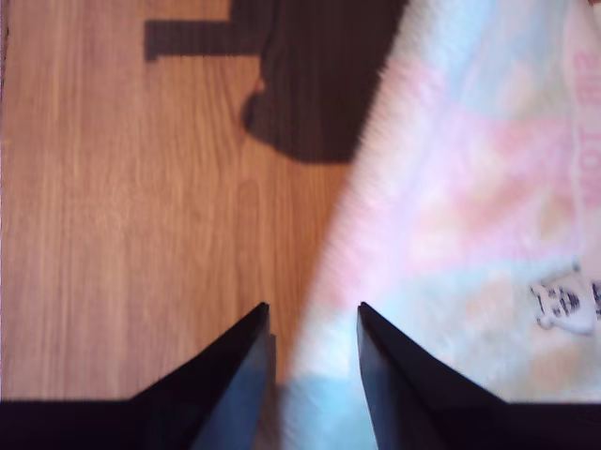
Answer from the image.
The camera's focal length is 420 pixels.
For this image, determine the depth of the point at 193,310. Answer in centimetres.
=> I'd estimate 17.9 centimetres.
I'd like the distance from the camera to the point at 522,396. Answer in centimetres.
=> That's 21.2 centimetres.
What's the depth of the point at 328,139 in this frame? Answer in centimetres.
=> Around 20.9 centimetres.
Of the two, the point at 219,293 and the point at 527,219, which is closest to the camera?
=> The point at 219,293, by the look of it.
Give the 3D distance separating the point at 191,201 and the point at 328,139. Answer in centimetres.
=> My estimate is 7.3 centimetres.
